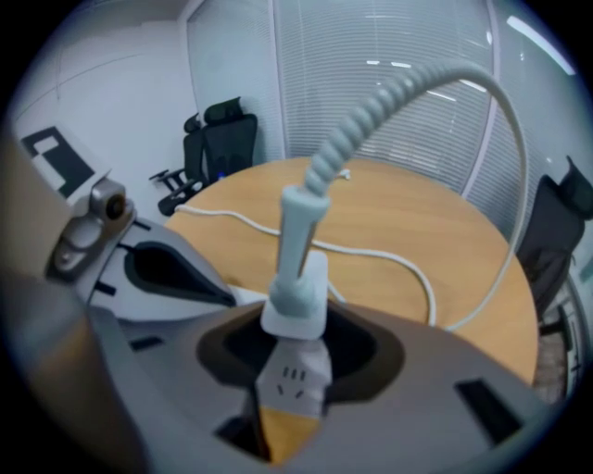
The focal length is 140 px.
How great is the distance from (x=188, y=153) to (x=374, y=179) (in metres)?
1.660

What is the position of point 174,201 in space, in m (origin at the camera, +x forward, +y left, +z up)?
(1.060, 1.214, 0.309)

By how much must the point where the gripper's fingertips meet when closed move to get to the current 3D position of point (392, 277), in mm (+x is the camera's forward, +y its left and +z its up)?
(50, -126, -4)

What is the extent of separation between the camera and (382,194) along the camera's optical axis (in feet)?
1.078

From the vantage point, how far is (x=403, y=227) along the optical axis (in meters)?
0.229

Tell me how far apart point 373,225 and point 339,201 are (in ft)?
0.320

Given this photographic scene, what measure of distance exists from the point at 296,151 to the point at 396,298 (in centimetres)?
93.9

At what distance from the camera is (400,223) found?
238 mm

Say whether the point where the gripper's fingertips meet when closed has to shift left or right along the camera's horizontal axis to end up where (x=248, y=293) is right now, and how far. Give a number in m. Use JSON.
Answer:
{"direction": "left", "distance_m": 0.045}

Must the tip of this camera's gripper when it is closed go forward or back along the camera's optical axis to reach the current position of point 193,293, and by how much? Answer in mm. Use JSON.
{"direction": "back", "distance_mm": 24}

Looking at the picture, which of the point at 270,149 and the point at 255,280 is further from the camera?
the point at 270,149

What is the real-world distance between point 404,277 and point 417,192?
361 millimetres

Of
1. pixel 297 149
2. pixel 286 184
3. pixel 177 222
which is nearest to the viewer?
pixel 177 222

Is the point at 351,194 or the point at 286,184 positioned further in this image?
the point at 286,184

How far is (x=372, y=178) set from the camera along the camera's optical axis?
42.0 cm

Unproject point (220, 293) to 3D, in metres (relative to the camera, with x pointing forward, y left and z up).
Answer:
(0.099, 0.064, -0.048)

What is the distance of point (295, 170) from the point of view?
0.479 meters

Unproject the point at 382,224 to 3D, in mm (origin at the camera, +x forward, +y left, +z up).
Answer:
(237, -152, 16)

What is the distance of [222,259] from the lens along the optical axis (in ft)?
0.610

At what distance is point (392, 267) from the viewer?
0.168 meters

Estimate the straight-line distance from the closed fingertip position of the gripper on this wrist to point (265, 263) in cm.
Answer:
8.4

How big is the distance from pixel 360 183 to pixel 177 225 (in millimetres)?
493

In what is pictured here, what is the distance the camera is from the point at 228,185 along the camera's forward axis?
413 millimetres

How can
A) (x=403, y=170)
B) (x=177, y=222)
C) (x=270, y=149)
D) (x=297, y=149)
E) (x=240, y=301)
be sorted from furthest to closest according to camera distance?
(x=270, y=149) > (x=297, y=149) > (x=403, y=170) > (x=177, y=222) > (x=240, y=301)

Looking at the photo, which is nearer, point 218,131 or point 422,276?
point 422,276

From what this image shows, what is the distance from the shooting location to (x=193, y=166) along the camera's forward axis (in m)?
1.100

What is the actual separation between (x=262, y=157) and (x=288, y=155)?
0.264 metres
